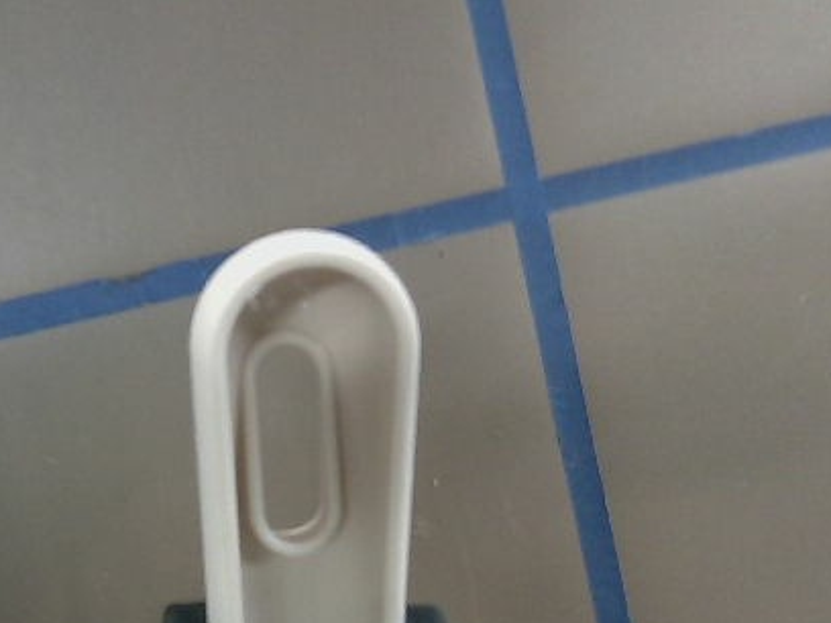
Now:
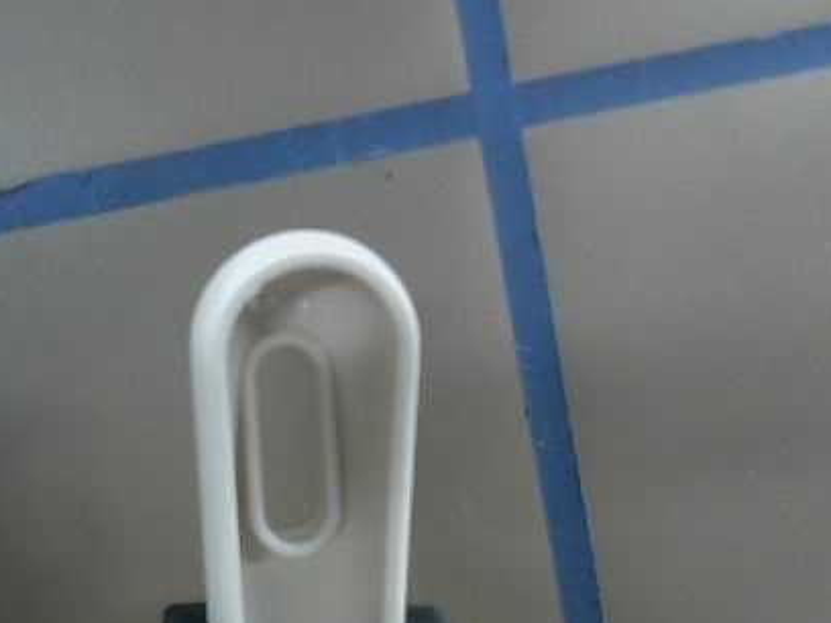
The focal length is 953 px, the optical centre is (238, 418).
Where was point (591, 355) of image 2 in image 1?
[610, 395]
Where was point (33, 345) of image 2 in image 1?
[157, 398]
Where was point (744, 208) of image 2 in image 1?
[732, 272]
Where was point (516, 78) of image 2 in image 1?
[542, 175]
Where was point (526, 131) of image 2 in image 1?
[551, 215]
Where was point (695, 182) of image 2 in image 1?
[690, 252]
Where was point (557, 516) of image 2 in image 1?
[586, 528]
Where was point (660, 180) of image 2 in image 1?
[662, 252]
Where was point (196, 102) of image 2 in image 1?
[285, 202]
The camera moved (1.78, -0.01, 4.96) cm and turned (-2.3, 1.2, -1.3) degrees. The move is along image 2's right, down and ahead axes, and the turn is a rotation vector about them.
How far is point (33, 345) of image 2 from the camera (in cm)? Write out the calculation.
In image 1: (157, 398)
Lens distortion: small
Without the rotation = (157, 398) rotated by (2.3, -1.2, 1.3) degrees = (138, 358)
Shift in x = 138 - 33 = 105 px
Pixels from centre = 138 - 238 = -100 px
Depth = (focal length * move right - pixels from centre * move ahead) / shift = (953 * 1.78 - (-100) * 4.96) / 105 = (1696.34 - (-496)) / 105 = 2192.34 / 105 = 20.9 cm
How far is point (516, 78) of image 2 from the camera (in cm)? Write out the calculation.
In image 1: (542, 175)
Lens distortion: small
Without the rotation = (542, 175) rotated by (2.3, -1.2, 1.3) degrees = (529, 142)
Shift in y = 142 - 78 = 64 px
Pixels from centre = 142 - 418 = -276 px
Depth = (focal length * move down - pixels from centre * move ahead) / shift = (953 * (-0.01) - (-276) * 4.96) / 64 = (-9.53 - (-1368.96)) / 64 = 1359.43 / 64 = 21.2 cm
